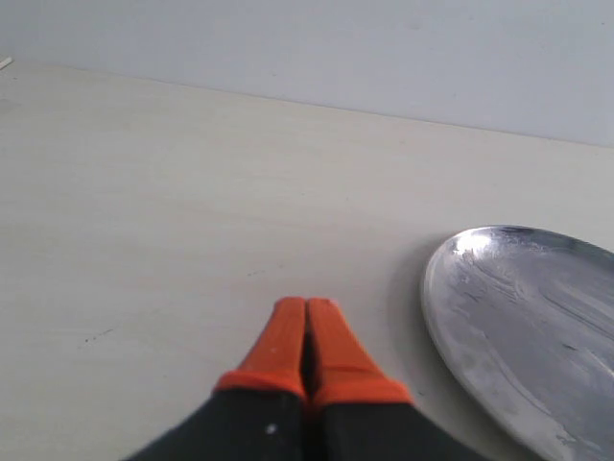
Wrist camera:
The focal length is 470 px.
the point at column 149, row 86 or the point at column 433, row 385 farther away:
The point at column 149, row 86.
the point at column 386, row 206 camera range:
468 mm.
front-most of the point at column 390, row 237, the point at column 474, row 87:
The point at column 390, row 237.
